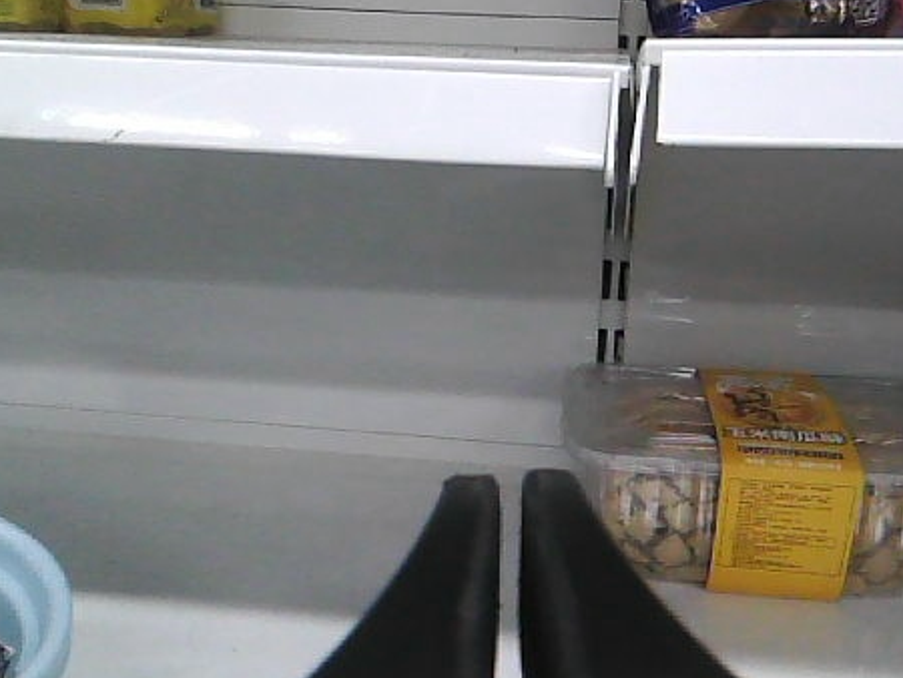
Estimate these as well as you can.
1. Confirm or deny: the yellow label located at x=793, y=480 is wider than 3.5 centimetres.
Yes.
